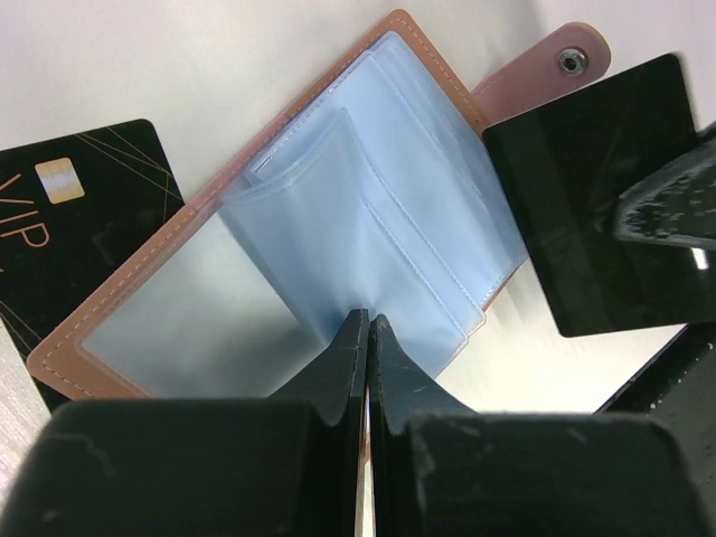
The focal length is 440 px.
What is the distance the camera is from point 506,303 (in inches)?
7.18

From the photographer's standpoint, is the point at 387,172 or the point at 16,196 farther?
the point at 387,172

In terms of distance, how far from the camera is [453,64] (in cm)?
16.5

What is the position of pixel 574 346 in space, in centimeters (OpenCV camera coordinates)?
(9.8, 3.6, 20.1)

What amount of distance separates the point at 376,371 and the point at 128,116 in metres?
0.100

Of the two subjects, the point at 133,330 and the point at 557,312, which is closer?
the point at 133,330

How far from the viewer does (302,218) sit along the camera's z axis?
5.47 inches

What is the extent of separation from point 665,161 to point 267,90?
0.119 metres

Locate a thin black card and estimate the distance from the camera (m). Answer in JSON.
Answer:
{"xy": [593, 190], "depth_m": 0.131}

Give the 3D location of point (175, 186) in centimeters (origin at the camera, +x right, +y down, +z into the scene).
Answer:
(-5.6, -2.5, 12.9)

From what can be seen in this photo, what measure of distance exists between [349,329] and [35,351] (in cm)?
8.4

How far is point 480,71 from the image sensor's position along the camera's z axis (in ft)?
0.559

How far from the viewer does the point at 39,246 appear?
116 millimetres

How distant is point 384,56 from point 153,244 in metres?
0.095

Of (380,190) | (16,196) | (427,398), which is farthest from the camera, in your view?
(380,190)

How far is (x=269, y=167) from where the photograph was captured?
134 millimetres

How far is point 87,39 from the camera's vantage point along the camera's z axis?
4.65 inches

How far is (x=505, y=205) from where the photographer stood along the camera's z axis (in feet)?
0.549
